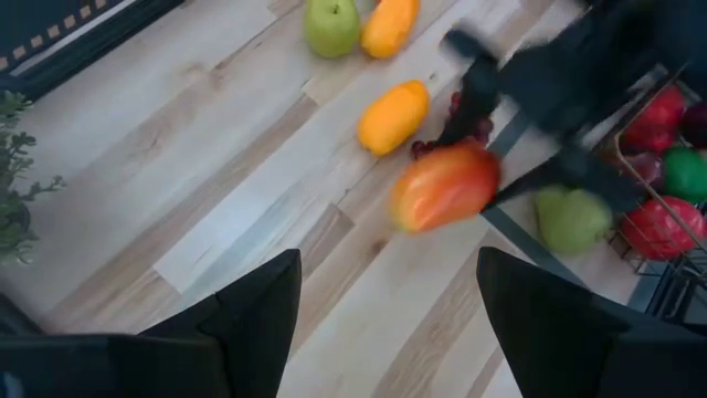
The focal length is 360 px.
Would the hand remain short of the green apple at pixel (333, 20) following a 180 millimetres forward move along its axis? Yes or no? Yes
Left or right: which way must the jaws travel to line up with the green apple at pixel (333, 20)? Left
